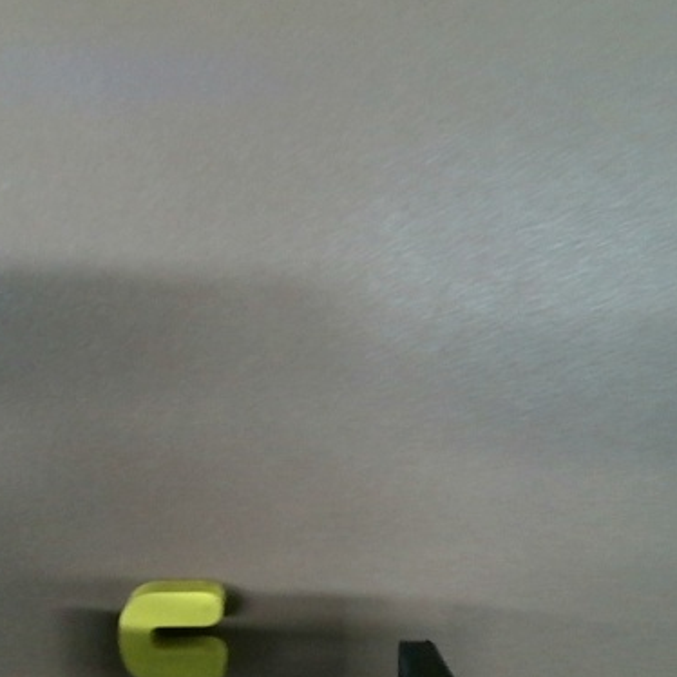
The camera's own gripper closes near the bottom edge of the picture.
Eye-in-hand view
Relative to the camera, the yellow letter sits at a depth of six inches.
